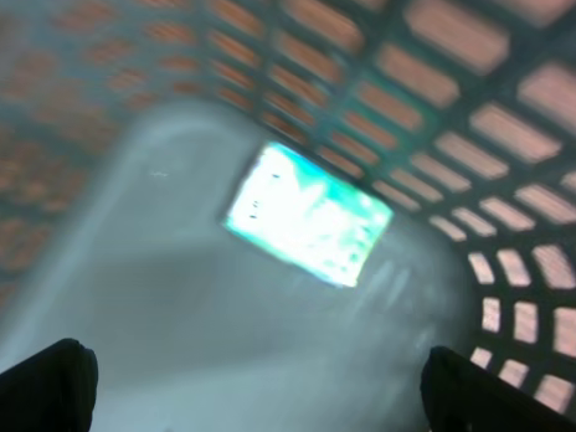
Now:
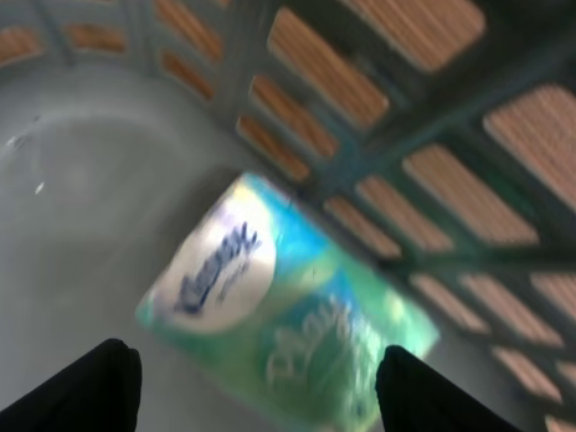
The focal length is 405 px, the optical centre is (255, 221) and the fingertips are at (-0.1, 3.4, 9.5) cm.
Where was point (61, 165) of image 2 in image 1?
[167, 160]
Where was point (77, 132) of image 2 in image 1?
[173, 141]
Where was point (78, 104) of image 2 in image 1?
[168, 123]
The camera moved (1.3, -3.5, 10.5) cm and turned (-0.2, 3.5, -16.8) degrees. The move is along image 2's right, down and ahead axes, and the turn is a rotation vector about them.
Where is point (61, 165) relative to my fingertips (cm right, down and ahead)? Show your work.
Match in image 1: (167, 160)
Lens distortion: small
Corrected for the turn = (167, 160) rotated by (0.2, -3.5, 16.8) degrees = (163, 131)
Shift in x = 163 − 61 = 102 px
Pixels from centre = 163 − 255 = -92 px
Depth = (focal length × move right − pixels from centre × move ahead) ÷ shift = (405 × 1.3 − (-92) × 10.5) ÷ 102 = (526.5 − (-966)) ÷ 102 = 1492.5 ÷ 102 = 14.6 cm
Right of the camera = (x − centre x) × depth ÷ focal length = (61 − 255) × 14.6 ÷ 405 = -7.0 cm
Down from the camera = (y − centre y) × depth ÷ focal length = (165 − 221) × 14.6 ÷ 405 = -2.0 cm
Offset = (right, down, depth) − fingertips = (-7.0, -2.0, 14.6) − (-0.1, 3.4, 9.5) = (-6.9, -5.4, 5.1) cm
Is that point where the fingertips would close? no
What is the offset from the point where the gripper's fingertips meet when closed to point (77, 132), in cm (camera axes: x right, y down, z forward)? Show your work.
Match in image 1: (173, 141)
Lens distortion: small
Corrected for the turn = (173, 141) rotated by (0.2, -3.5, 16.8) degrees = (175, 114)
Shift in x = 175 − 77 = 98 px
Pixels from centre = 175 − 255 = -80 px
Depth = (focal length × move right − pixels from centre × move ahead) ÷ shift = (405 × 1.3 − (-80) × 10.5) ÷ 98 = (526.5 − (-840)) ÷ 98 = 1366.5 ÷ 98 = 13.9 cm
Right of the camera = (x − centre x) × depth ÷ focal length = (77 − 255) × 13.9 ÷ 405 = -6.1 cm
Down from the camera = (y − centre y) × depth ÷ focal length = (132 − 221) × 13.9 ÷ 405 = -3.1 cm
Offset = (right, down, depth) − fingertips = (-6.1, -3.1, 13.9) − (-0.1, 3.4, 9.5) = (-6.0, -6.5, 4.4) cm
Is that point where the fingertips would close? no
